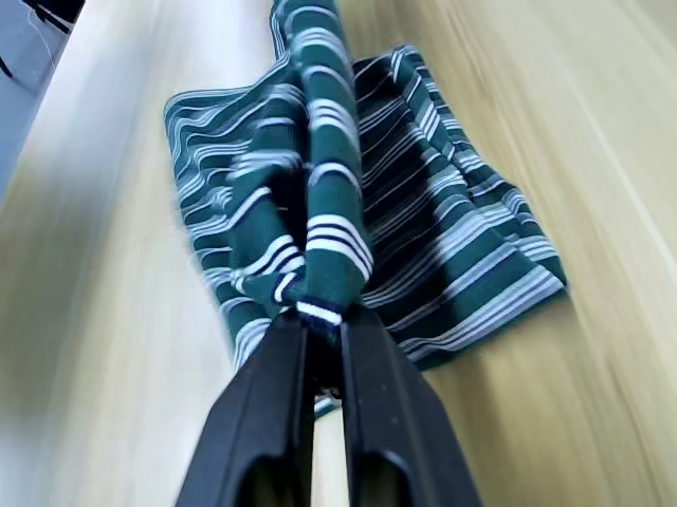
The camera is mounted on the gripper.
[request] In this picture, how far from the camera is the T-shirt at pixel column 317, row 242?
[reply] 8.7 cm from the camera.
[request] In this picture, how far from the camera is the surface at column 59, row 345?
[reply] 19.4 cm from the camera.
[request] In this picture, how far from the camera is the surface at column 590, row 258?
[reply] 15.2 cm from the camera.
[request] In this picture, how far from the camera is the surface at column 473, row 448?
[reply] 13.0 cm from the camera.
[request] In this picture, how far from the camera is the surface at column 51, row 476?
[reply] 16.3 cm from the camera.
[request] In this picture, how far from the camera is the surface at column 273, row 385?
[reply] 6.3 cm from the camera.
